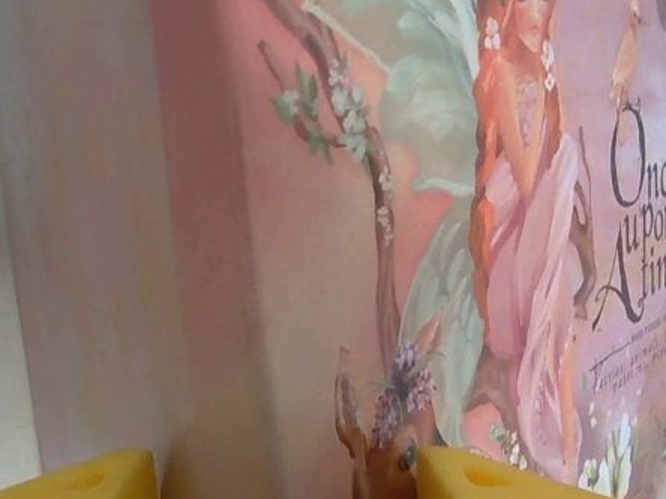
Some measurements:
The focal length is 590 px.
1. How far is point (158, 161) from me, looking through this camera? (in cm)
6.7 cm
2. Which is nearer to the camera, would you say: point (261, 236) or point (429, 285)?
point (261, 236)
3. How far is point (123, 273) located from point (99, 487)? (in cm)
2.8 cm
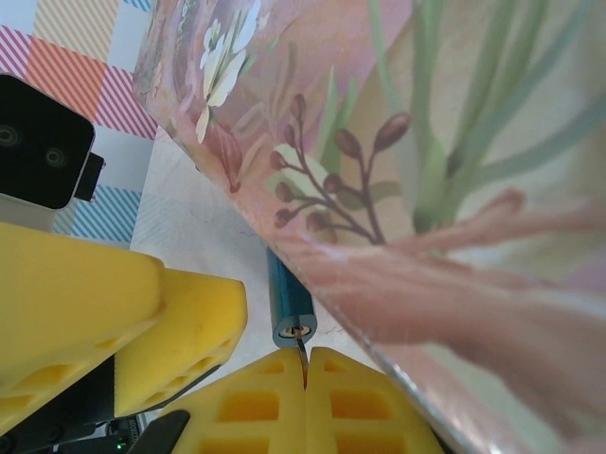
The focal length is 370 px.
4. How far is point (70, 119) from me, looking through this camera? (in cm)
15.2 cm
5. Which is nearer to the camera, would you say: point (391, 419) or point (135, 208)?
point (391, 419)
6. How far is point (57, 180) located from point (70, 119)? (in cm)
2.6 cm
